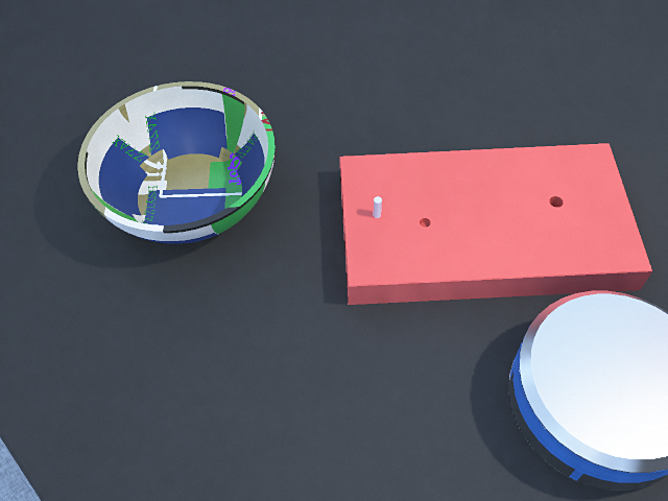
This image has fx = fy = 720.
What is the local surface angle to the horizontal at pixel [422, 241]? 0°.
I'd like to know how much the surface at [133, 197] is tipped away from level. 48°.
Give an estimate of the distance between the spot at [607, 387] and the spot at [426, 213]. 0.126 metres.
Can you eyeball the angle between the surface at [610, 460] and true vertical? 46°.
